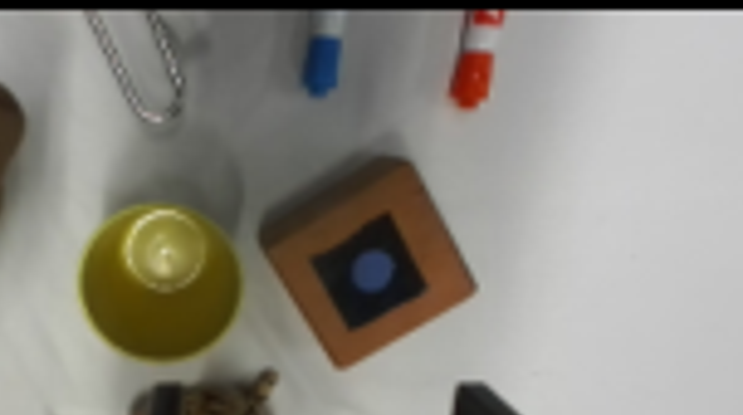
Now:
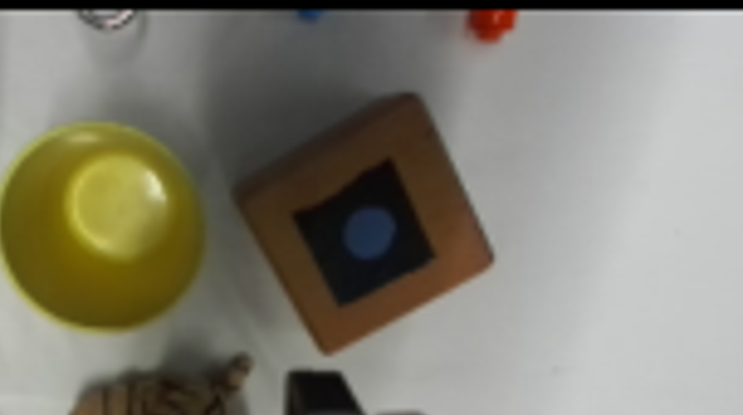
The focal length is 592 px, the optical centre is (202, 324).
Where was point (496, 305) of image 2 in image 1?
[483, 322]
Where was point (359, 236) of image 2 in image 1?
[364, 274]
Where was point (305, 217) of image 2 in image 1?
[320, 260]
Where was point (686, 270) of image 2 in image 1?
[645, 288]
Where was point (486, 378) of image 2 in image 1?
hidden
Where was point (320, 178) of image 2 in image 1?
[330, 229]
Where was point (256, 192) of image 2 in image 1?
[279, 242]
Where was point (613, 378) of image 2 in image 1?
[587, 380]
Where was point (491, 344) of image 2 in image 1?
[480, 355]
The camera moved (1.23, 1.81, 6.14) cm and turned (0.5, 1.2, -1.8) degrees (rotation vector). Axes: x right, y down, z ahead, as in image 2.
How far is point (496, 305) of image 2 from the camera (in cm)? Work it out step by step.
In image 1: (483, 322)
Lens distortion: small
With the camera's turn undone = (483, 322) rotated by (-0.5, -1.2, 1.8) degrees = (468, 336)
Disparity in y = 336 - 305 = 31 px
Pixels from centre = 336 - 324 = 12 px
Depth = (focal length × move down - pixels from centre × move ahead) / disparity = (592 × 1.81 - 12 × 6.14) / 31 = (1071.52 - 73.68) / 31 = 997.84 / 31 = 32.2 cm
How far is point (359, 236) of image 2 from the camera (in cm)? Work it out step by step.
In image 1: (364, 274)
Lens distortion: small
With the camera's turn undone = (364, 274) rotated by (-0.5, -1.2, 1.8) degrees = (352, 284)
Disparity in y = 284 - 236 = 48 px
Pixels from centre = 284 - 324 = -40 px
Depth = (focal length × move down - pixels from centre × move ahead) / disparity = (592 × 1.81 - (-40) × 6.14) / 48 = (1071.52 - (-245.6)) / 48 = 1317.12 / 48 = 27.4 cm
